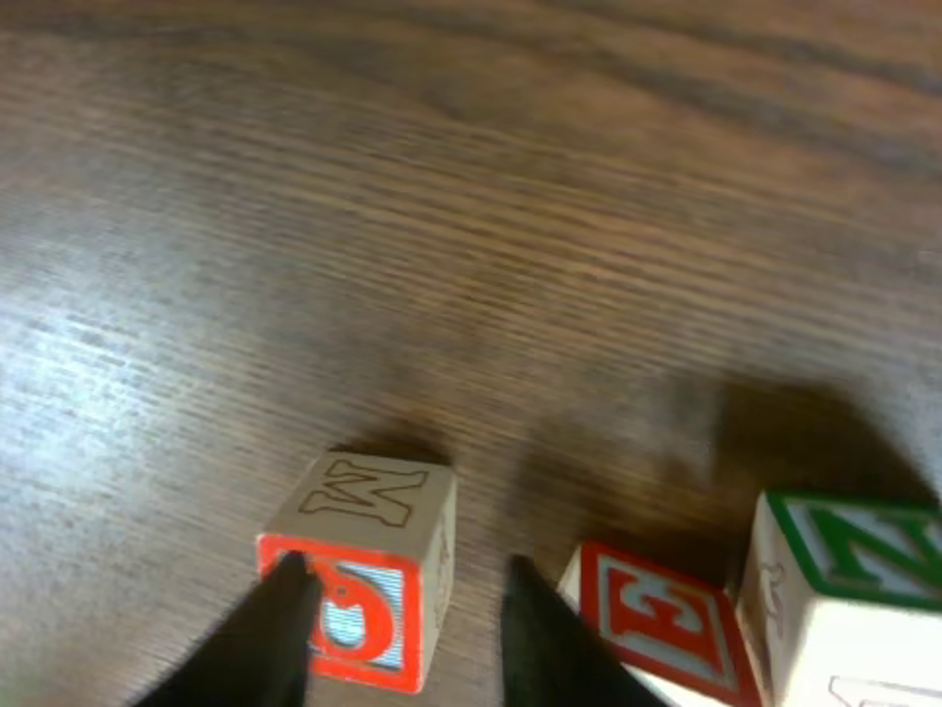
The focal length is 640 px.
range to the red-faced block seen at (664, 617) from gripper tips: 5 centimeters
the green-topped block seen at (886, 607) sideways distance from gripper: 7 centimeters to the right
